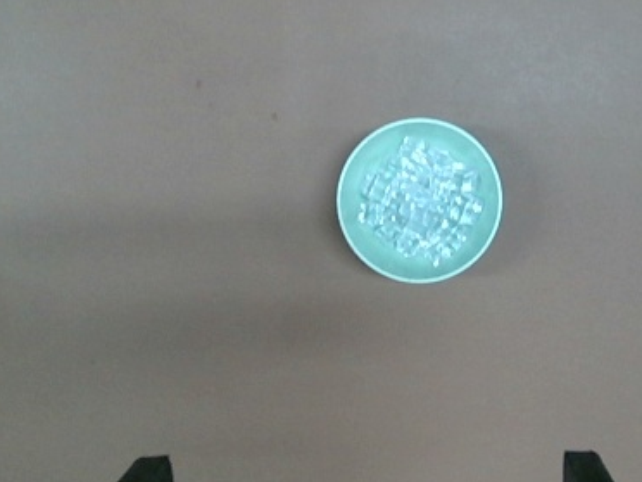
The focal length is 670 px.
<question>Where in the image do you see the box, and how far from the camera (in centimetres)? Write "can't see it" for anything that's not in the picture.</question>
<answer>can't see it</answer>
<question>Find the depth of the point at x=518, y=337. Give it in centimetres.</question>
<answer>59.8 centimeters</answer>
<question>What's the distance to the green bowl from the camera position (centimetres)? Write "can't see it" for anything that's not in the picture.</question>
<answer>56.4 centimeters</answer>
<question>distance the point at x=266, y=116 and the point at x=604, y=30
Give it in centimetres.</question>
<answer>30.2 centimeters</answer>
